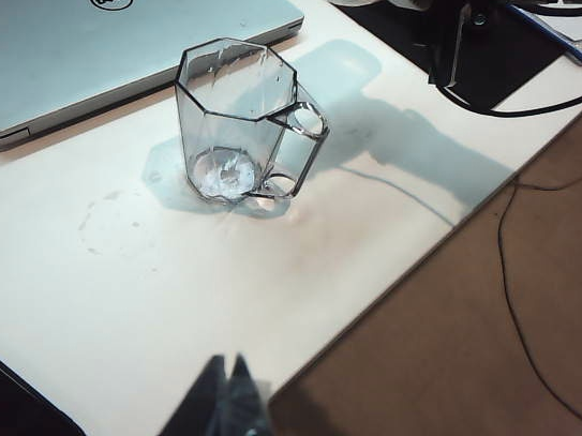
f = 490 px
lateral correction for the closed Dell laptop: Left by 7in
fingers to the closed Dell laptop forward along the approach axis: 15in
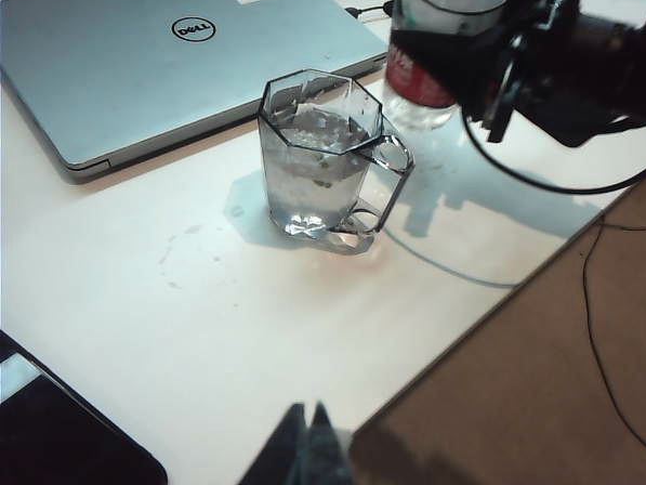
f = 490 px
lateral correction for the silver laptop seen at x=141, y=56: Left by 7in
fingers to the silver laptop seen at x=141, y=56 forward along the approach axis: 15in
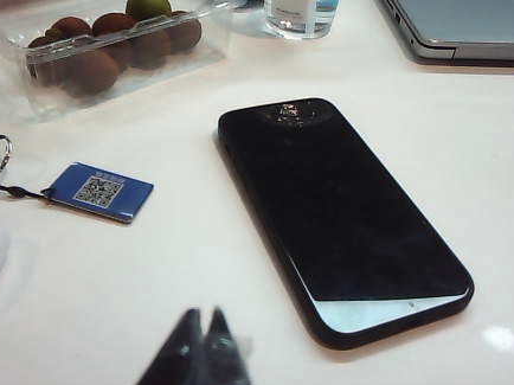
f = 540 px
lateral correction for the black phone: Right by 2in
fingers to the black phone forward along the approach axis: 6in
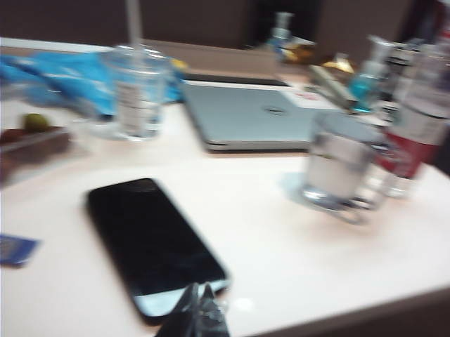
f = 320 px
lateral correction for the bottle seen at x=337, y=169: Right by 5in
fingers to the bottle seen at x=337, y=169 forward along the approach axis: 10in
